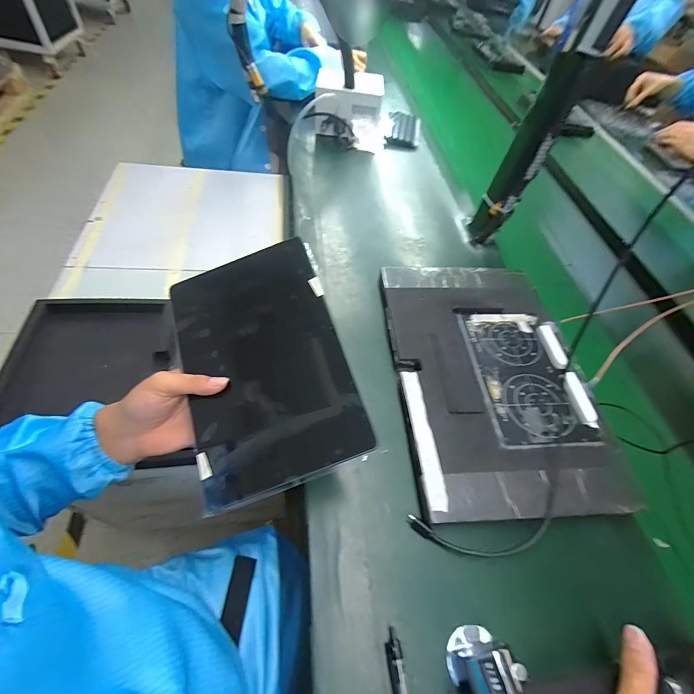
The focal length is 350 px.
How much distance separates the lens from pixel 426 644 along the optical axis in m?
0.327

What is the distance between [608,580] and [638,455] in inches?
6.58

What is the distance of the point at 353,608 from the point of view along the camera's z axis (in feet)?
1.099

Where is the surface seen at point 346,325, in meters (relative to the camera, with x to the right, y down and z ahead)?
(0.000, -0.033, 0.532)

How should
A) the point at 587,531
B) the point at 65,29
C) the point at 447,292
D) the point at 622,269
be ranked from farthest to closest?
1. the point at 65,29
2. the point at 622,269
3. the point at 447,292
4. the point at 587,531

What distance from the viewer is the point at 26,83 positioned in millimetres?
1845

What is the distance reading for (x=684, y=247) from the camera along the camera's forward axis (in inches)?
37.30

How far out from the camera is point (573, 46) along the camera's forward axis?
0.453 meters

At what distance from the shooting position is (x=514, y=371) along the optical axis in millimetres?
483

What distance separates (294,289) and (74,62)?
2.581 m

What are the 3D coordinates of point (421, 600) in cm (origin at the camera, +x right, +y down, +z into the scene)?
(7.4, 25.2, 34.6)

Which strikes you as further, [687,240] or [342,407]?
[687,240]

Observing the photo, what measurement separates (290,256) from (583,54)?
18.22 inches

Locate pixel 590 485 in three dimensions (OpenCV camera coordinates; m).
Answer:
(0.280, 0.159, 0.401)

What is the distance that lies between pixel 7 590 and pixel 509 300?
624 mm

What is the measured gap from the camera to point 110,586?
322 mm

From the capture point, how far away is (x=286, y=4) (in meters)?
1.063

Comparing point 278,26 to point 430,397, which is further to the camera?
point 278,26

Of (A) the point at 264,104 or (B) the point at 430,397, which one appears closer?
(B) the point at 430,397

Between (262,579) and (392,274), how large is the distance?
0.490 meters

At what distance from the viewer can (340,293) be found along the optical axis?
574mm

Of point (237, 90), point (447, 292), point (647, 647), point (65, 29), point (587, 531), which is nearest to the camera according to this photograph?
point (647, 647)

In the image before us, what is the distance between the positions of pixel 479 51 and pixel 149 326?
1659mm
